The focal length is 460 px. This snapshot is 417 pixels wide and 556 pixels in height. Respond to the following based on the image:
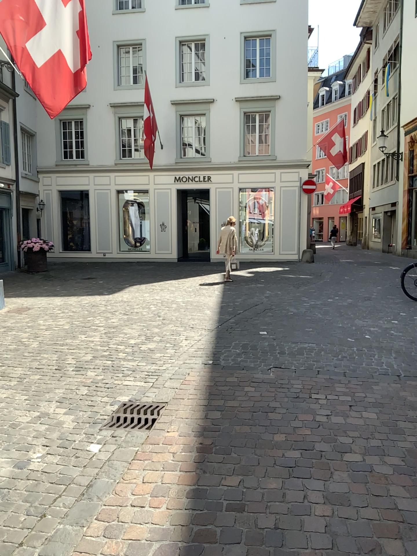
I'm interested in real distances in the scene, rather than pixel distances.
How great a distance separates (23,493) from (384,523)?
187 centimetres

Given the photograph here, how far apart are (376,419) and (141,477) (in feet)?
5.71

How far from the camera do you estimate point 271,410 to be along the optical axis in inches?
140

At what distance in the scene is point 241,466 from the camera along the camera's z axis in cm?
274

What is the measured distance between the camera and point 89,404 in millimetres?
3785

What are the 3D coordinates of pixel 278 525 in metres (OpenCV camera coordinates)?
(0.33, 1.18, 2.20)

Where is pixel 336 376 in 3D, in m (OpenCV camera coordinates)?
(1.20, 0.94, 4.39)

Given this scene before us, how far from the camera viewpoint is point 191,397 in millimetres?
3904

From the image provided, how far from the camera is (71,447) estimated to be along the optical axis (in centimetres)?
305

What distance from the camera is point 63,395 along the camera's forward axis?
3.97m

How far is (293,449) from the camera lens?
293cm

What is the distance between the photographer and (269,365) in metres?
4.75

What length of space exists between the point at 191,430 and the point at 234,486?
0.78 metres

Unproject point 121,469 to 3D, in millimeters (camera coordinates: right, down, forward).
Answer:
(-526, 1157, 2789)

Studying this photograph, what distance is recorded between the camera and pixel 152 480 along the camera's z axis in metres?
2.64
